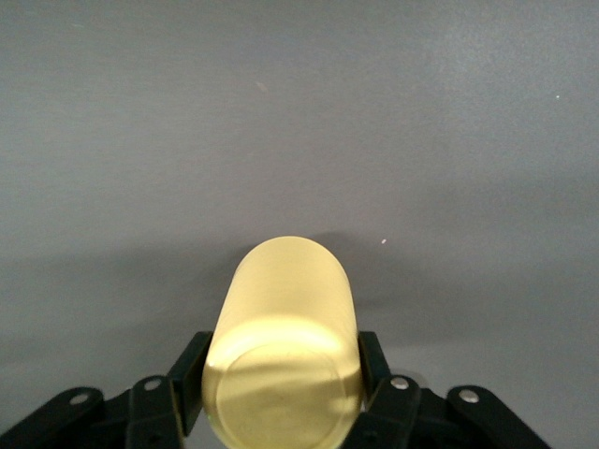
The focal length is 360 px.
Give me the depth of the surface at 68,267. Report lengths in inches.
9.7
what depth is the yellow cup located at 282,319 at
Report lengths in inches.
4.7
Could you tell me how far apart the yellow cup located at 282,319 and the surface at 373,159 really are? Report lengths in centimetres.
14.2
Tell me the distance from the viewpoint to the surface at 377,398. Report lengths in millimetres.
106
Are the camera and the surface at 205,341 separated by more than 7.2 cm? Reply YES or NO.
YES
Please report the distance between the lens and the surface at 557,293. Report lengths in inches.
9.7
